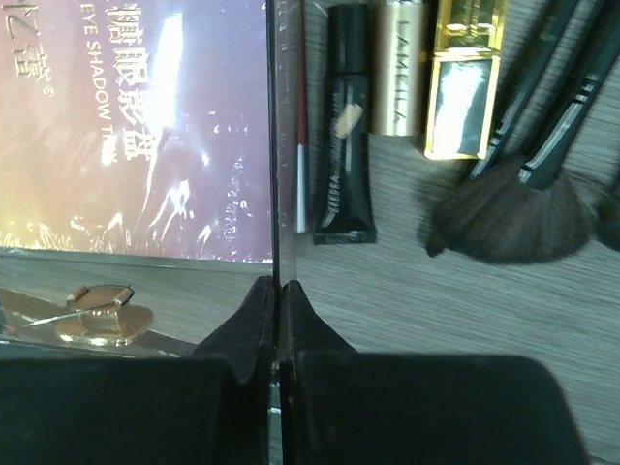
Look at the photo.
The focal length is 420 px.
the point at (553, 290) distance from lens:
20.7 cm
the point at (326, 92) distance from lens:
16.8 cm
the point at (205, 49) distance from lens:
14.8 cm
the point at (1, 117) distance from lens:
16.4 cm
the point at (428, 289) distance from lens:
20.9 cm
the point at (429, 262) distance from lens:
20.5 cm
